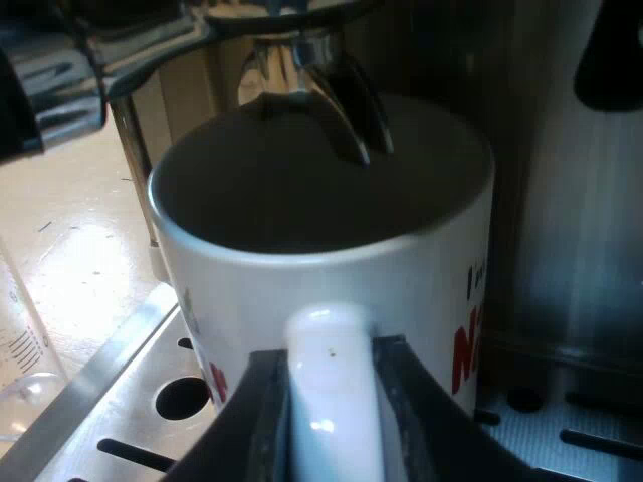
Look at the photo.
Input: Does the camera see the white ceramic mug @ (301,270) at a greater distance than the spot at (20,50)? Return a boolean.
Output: True
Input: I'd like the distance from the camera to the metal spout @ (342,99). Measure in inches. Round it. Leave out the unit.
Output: 5
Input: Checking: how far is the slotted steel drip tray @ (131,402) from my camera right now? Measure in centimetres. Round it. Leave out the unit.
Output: 21
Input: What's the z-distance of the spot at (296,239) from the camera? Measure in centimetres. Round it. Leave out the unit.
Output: 12
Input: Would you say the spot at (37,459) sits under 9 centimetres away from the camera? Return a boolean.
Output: False
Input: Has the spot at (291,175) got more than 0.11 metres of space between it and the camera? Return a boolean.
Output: True
